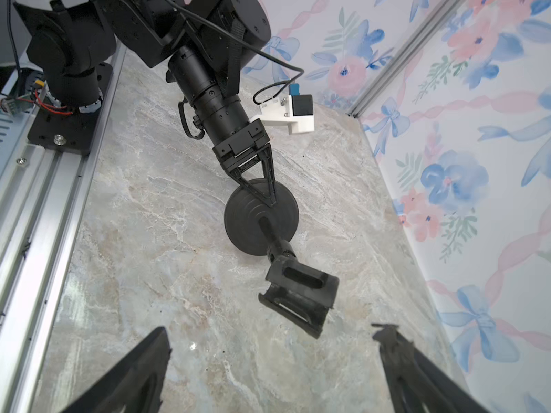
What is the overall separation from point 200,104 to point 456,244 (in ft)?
2.10

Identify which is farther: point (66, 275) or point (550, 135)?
point (550, 135)

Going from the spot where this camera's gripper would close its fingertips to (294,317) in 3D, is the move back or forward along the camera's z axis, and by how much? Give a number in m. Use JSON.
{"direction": "forward", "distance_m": 0.057}

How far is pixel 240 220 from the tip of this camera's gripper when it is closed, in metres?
0.23

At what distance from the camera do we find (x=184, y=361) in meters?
0.29

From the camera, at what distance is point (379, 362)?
411 mm

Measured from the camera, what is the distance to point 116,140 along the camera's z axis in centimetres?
38.2

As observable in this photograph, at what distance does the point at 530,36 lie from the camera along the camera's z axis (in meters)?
0.47

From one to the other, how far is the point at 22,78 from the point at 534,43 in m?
0.92

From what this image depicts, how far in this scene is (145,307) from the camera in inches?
11.76

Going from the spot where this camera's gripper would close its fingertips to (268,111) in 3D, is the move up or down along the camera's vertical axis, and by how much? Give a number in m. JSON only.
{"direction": "up", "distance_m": 0.164}

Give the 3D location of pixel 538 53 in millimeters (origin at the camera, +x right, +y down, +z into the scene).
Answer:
(531, -288, 461)

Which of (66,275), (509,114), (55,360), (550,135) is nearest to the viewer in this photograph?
(55,360)

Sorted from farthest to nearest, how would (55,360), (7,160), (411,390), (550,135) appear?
1. (550,135)
2. (7,160)
3. (55,360)
4. (411,390)

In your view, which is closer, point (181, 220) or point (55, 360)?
point (55, 360)

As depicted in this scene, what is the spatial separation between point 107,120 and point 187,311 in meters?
0.32

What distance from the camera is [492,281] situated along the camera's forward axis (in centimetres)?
49.9

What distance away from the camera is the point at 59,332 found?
0.26 metres

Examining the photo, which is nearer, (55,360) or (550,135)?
(55,360)

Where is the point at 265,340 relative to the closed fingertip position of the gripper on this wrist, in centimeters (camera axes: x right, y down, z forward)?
(-1.7, 13.5, 25.0)

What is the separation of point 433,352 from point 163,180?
614 millimetres

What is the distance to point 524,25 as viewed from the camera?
48.2 cm

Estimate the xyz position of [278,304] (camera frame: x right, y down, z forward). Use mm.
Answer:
(2, 62, 158)

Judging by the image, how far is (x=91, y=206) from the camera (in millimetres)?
323

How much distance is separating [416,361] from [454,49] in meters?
0.80

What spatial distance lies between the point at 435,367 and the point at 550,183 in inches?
23.84

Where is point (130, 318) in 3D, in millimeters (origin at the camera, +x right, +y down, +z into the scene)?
(-179, 129, 287)
